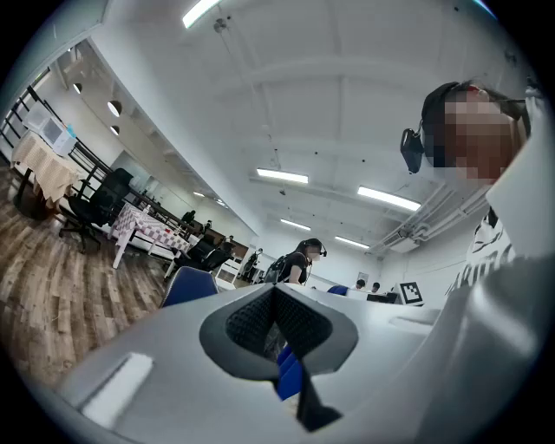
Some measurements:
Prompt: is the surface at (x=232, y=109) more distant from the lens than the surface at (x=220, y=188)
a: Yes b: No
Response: b

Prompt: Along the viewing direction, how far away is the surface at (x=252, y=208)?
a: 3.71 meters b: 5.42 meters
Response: b

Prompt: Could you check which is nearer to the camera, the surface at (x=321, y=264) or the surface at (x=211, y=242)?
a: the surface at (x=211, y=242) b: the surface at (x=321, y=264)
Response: a

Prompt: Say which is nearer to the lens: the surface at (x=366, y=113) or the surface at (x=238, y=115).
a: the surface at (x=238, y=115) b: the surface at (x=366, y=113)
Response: b

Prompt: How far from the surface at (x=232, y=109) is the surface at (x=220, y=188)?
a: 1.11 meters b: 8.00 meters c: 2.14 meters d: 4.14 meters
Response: c

